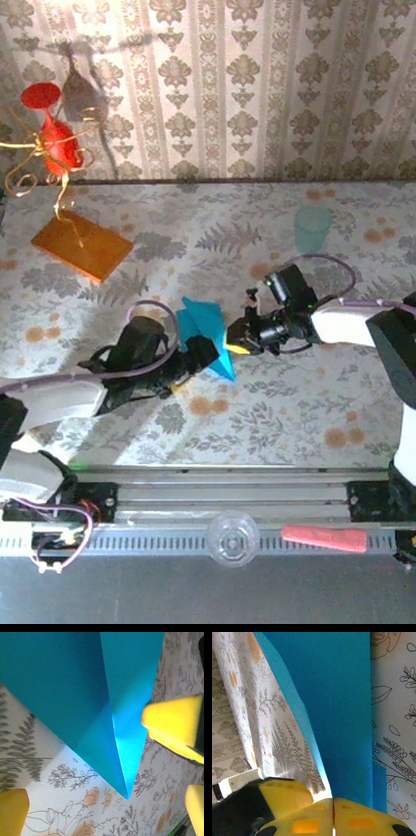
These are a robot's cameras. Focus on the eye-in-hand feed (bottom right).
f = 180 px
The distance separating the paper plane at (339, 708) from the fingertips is 5.1 centimeters.
